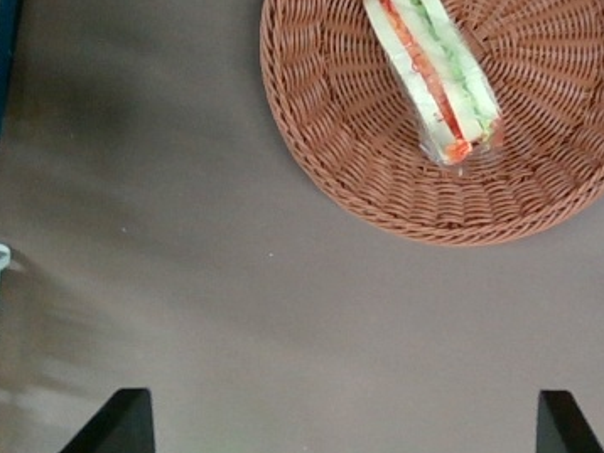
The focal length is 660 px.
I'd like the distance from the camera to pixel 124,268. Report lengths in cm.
63.8 cm.
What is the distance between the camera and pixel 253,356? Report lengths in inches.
25.5 in.
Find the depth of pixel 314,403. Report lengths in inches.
25.8 in.
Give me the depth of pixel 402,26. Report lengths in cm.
44.5 cm.
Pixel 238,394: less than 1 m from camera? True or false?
True.
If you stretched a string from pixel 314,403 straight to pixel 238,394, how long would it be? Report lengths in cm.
7.5 cm.
